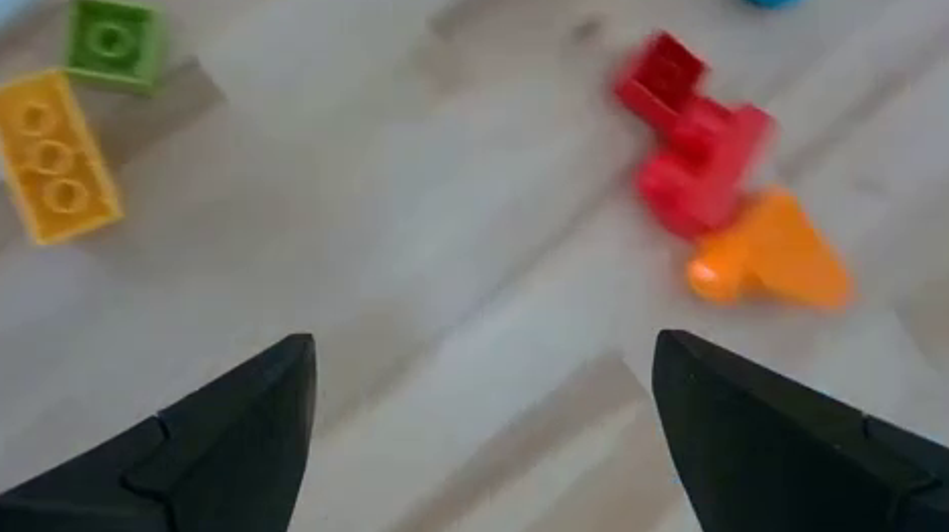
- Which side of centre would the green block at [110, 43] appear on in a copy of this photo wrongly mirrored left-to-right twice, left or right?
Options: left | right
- left
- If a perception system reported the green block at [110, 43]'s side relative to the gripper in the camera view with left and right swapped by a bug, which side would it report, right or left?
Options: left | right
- right
